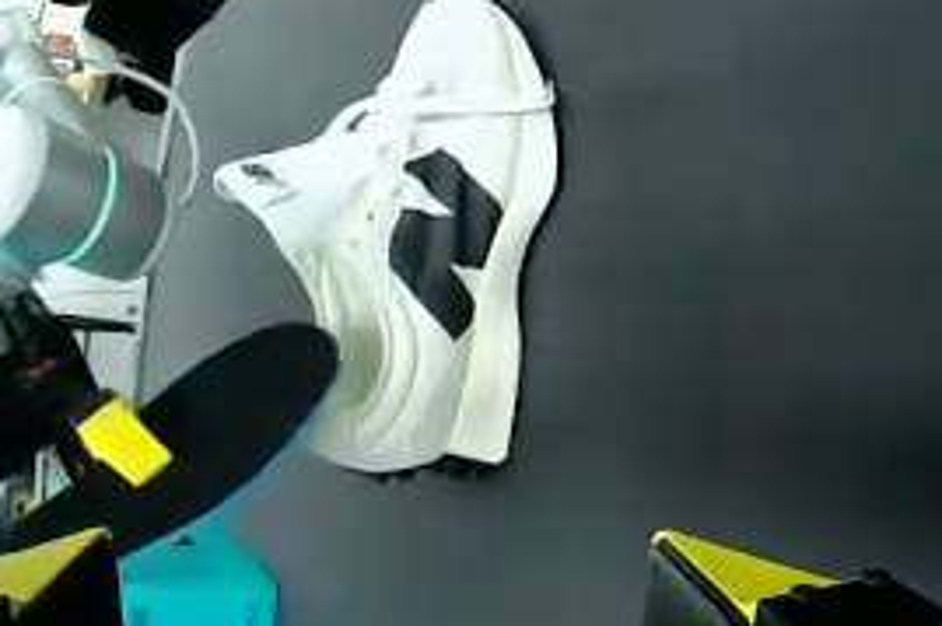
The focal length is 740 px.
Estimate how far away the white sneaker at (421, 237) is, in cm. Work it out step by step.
Physical size ≈ 21.4 cm
Endpoints: (369, 98), (504, 455)
Size in pixels = √((504 − 369)² + (455 − 98)²) = 382 px
Depth = focal length × physical size ÷ size in pixels = 740 × 21.4 ÷ 382 = 41.5 cm
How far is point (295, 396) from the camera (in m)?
0.332
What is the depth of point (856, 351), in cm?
24.3
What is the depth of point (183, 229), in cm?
102.9
